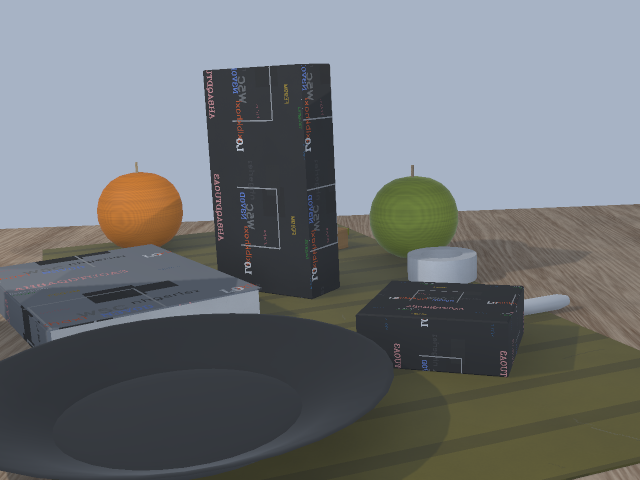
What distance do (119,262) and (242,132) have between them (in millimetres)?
145

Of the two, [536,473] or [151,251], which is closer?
[536,473]

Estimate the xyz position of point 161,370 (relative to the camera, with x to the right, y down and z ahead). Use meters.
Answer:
(-0.086, 0.070, 0.430)

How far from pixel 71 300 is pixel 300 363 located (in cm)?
18.1

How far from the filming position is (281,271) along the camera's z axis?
0.585 metres

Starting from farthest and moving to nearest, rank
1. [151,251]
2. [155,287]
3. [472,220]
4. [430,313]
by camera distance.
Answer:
1. [472,220]
2. [151,251]
3. [155,287]
4. [430,313]

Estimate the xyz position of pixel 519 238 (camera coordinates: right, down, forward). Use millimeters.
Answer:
(190, -1, 757)

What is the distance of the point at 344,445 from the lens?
0.341 meters

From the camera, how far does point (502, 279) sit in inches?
23.98

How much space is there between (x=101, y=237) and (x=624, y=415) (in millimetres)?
640

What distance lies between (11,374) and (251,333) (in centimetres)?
12.8

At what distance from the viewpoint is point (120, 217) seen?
0.742 meters

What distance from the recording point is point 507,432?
1.136 feet

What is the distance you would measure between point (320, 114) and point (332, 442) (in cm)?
28.3

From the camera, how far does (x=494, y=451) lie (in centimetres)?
32.9

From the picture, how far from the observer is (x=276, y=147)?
567 millimetres

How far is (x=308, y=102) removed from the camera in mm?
553

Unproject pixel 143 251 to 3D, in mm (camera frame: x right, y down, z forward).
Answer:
(-146, 10, 661)

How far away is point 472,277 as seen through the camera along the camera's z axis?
60.2 cm

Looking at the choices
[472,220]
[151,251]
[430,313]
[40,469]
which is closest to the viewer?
[40,469]

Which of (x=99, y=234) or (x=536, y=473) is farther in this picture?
(x=99, y=234)

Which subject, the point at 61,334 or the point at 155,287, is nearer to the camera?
the point at 61,334

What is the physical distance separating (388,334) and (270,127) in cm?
20.5
